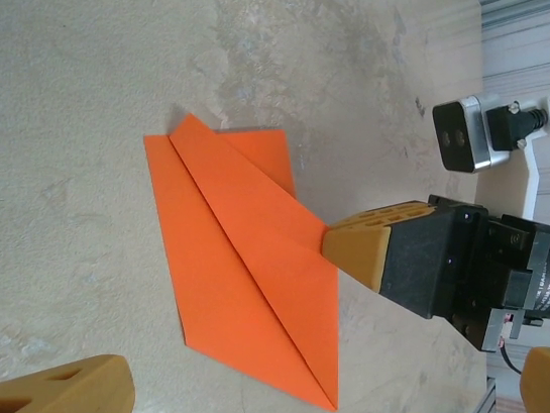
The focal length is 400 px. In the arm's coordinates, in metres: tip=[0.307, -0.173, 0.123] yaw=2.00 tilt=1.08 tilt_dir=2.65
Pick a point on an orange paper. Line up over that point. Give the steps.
Orange paper: at (256, 287)
Going straight down, the gripper lands at: (93, 324)
Offset right in the picture: about 0.090 m
Offset up in the picture: about 0.012 m
Picture right, in the arm's axes = (cos(yaw), sin(yaw)) = (cos(2.00), sin(2.00)) = (-0.416, 0.909)
Picture up, in the arm's axes = (-sin(yaw), cos(yaw)) = (-0.909, -0.416)
Move = offset right * picture right + offset up * picture up = 0.090 * (-0.416, 0.909) + 0.012 * (-0.909, -0.416) = (-0.048, 0.077) m
Goal = tip + move = (0.307, -0.173) + (-0.048, 0.077) = (0.259, -0.096) m
Length of the move = sqrt((-0.048)^2 + 0.077^2) = 0.091 m
Lined up before the move (within 0.02 m)? 0.091 >= 0.02, so no
